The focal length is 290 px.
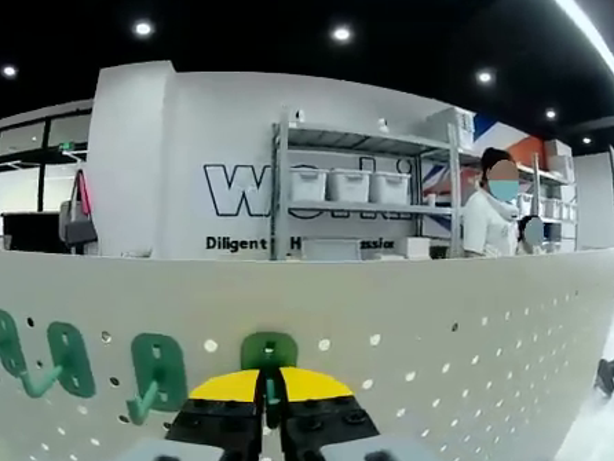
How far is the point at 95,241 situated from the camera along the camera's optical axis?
190.1 centimetres

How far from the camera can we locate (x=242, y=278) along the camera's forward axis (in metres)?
0.116

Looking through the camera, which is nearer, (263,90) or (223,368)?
(223,368)

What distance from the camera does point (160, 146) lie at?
205.2cm

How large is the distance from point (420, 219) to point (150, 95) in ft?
9.002

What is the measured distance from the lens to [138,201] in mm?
2017

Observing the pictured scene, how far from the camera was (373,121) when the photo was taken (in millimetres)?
2735

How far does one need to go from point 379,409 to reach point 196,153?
2572mm

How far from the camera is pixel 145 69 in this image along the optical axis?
1.976 m

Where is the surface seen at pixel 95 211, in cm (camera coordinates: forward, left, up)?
(192.4, 171.8, 16.4)

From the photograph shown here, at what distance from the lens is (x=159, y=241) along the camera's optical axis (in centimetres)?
216.3

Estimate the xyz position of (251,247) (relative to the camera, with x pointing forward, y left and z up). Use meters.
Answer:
(2.508, 0.486, -0.145)

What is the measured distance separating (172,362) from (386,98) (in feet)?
10.375

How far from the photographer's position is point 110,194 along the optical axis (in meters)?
1.956

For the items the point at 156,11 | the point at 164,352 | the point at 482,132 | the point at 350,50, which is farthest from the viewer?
the point at 482,132

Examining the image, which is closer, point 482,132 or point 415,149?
point 415,149

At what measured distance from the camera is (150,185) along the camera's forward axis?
6.683 feet

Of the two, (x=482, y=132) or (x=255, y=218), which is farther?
(x=482, y=132)

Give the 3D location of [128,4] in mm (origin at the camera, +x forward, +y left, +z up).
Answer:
(1586, 1444, 2000)

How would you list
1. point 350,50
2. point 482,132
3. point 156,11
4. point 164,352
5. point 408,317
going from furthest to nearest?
1. point 482,132
2. point 350,50
3. point 156,11
4. point 408,317
5. point 164,352

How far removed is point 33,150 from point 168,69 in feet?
7.237

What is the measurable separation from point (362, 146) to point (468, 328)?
2471mm

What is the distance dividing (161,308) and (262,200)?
2450mm
